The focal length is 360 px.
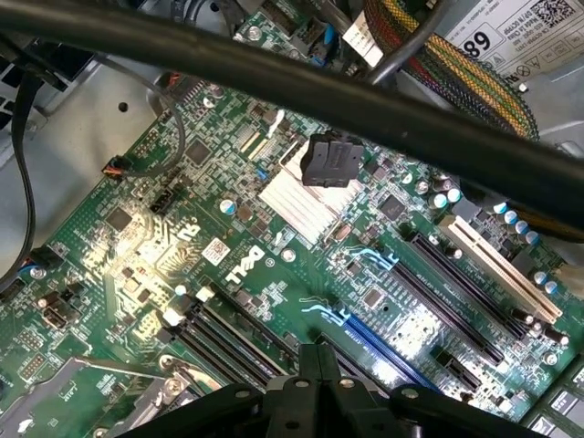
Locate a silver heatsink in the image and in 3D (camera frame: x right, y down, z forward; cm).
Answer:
[302, 198], at (0.6, -1.4, 20.5)

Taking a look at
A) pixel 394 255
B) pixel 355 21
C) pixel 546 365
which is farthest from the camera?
pixel 546 365

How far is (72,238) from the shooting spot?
0.204m

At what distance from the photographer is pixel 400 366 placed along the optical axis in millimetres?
210

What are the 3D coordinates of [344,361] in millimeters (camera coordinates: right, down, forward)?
(31, 80, 206)

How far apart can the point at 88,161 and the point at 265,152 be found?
10.9 cm

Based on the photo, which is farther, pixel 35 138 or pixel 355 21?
pixel 35 138

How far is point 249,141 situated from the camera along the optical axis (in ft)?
0.685

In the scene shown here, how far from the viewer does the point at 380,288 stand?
215 millimetres

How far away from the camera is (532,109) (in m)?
0.153

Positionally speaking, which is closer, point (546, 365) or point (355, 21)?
point (355, 21)

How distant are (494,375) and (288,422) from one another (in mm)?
192

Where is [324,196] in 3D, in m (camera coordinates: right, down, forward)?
(0.019, -0.015, 0.205)

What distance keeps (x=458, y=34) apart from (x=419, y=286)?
129mm

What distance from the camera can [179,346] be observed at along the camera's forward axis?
0.209 m

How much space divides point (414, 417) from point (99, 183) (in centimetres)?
19.5

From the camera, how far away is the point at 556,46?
12.5 cm

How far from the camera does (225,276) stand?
0.688 feet
